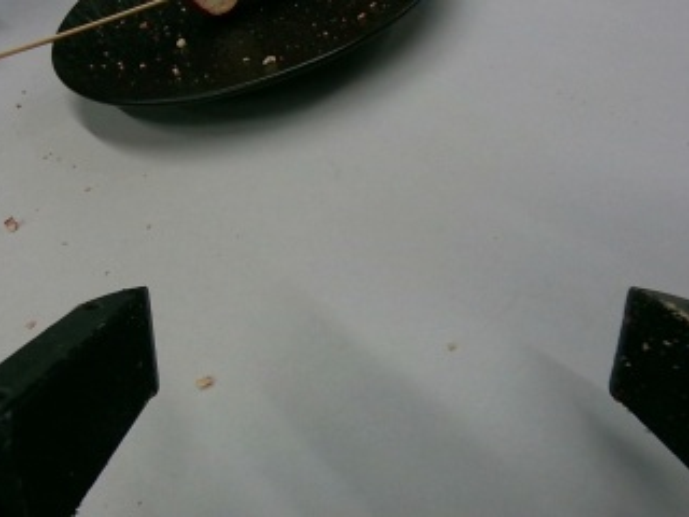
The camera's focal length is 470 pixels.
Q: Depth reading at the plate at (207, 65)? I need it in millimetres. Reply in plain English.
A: It's roughly 209 millimetres from the lens.
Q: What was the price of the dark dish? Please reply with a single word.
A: Unknown
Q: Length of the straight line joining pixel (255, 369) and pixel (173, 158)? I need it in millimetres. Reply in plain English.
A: Looks like 109 millimetres.
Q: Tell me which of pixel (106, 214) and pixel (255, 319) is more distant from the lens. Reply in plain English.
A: Pixel (106, 214), it's more distant.
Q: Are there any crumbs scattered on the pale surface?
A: Yes, several small crumbs are scattered on the pale surface.
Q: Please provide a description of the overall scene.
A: A dark, speckled dish rests on a pale surface near the top of the view, with a thin wooden stick extending over its edge and part of a reddish and pale item visible on it. Small bits of debris are scattered across the surface. Two dark gripper fingers reach in from the lower left and right sides.
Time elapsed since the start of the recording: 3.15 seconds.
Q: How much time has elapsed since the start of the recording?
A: The time elapsed since the start of the recording is 3.15 seconds.
